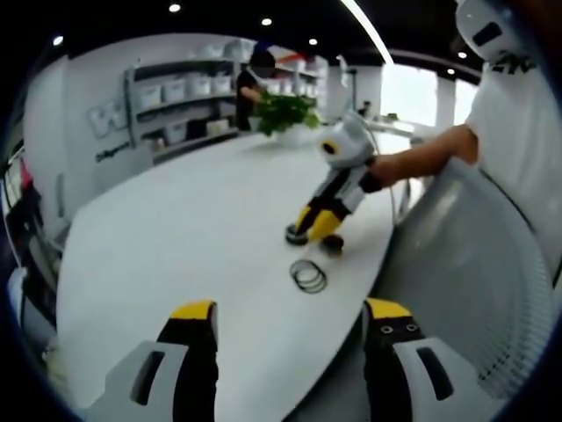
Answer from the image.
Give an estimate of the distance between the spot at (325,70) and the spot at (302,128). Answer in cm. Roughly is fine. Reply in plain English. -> It comes to 421 cm.
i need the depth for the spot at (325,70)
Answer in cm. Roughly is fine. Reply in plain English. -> The camera is 353 cm from the spot at (325,70).
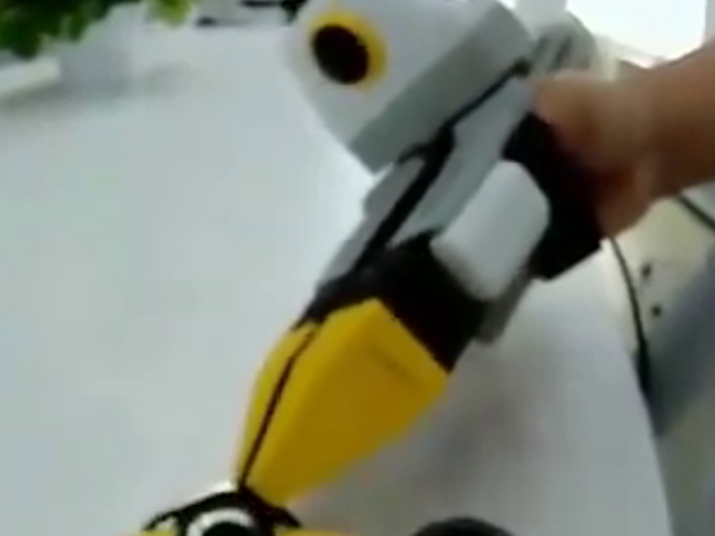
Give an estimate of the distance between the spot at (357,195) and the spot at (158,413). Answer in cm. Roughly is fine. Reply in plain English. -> It comes to 23 cm.
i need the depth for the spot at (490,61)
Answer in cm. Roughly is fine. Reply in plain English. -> The camera is 15 cm from the spot at (490,61).
